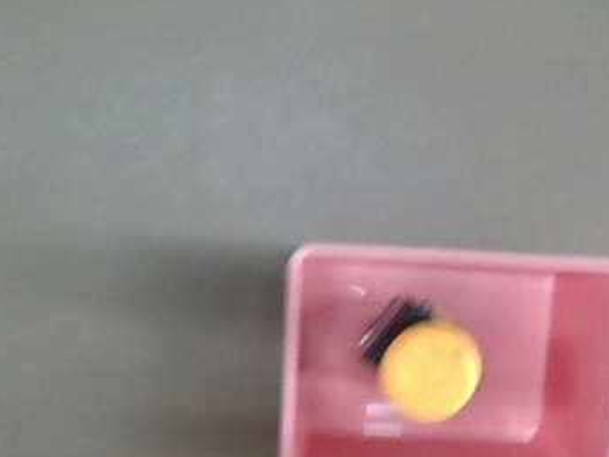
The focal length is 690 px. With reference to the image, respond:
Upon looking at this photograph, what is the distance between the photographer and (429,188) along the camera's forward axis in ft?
1.134

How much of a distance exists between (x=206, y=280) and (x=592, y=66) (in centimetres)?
22.1

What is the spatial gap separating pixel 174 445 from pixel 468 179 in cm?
20.2

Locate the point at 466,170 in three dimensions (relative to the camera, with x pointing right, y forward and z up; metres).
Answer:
(0.081, 0.346, 0.028)

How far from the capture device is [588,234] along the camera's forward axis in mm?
349

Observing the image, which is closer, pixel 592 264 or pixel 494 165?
pixel 592 264

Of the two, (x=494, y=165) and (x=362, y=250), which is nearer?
(x=362, y=250)

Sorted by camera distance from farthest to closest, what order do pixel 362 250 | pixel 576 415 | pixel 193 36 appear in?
pixel 193 36 → pixel 576 415 → pixel 362 250

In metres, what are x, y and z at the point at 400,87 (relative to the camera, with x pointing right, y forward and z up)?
(0.048, 0.344, 0.068)

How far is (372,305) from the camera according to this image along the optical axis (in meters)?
0.344

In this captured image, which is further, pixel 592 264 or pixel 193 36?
pixel 193 36

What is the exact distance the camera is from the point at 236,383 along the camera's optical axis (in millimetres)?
346

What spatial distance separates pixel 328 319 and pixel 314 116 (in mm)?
101

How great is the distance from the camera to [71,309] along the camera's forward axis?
34.2 centimetres

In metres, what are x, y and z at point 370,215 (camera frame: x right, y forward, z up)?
(0.033, 0.345, 0.006)

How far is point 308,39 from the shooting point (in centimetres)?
34.2

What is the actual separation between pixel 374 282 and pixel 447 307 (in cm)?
4.0

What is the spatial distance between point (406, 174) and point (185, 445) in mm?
178

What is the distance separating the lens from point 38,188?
1.117 feet

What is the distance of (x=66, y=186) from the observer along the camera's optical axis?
341 millimetres

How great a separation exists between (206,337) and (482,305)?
0.464 feet

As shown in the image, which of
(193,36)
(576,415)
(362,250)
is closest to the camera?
(362,250)

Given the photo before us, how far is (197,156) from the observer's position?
13.47 inches
